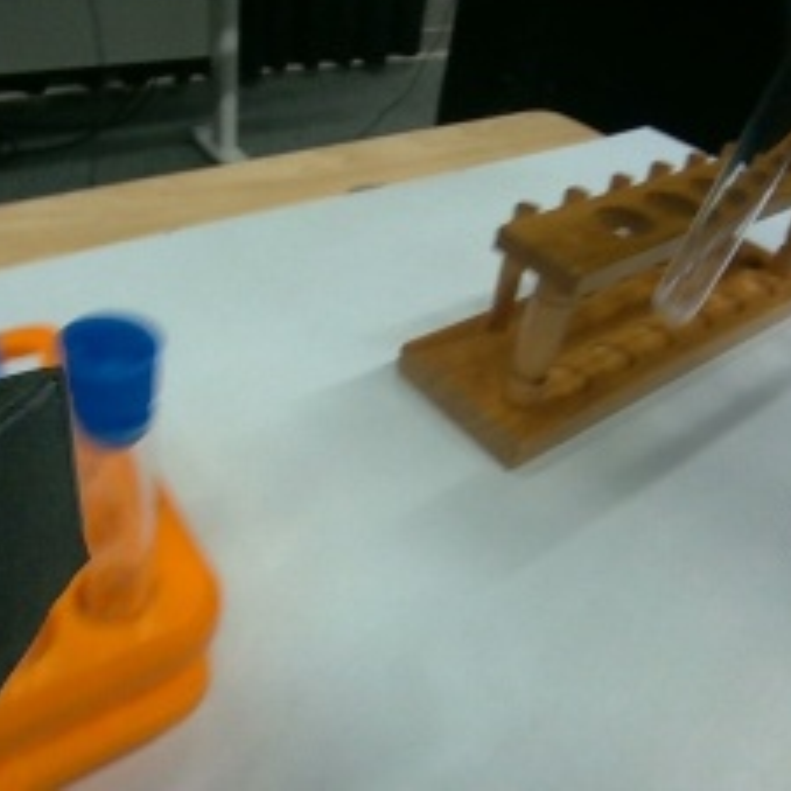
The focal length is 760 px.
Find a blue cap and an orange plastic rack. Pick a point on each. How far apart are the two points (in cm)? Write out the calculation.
Blue cap: pixel (113, 344), depth ≈ 12.5 cm
Orange plastic rack: pixel (106, 684), depth ≈ 15.9 cm
Difference across the image ≈ 7.1 cm
Depth difference = 15.9 - 12.5 = 3.4 cm
Total distance = sqrt(difference across the image^2 + depth difference^2) = sqrt(7.1^2 + 3.4^2) = 7.9 cm
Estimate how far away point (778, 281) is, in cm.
39.3
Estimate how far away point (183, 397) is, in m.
0.29
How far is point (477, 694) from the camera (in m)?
0.21
